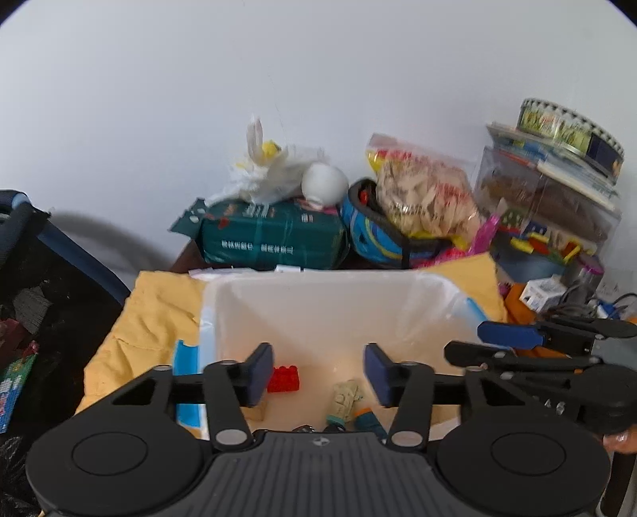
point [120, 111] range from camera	19.5 inches.
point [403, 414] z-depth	2.7 inches.
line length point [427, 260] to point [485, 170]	11.2 inches.
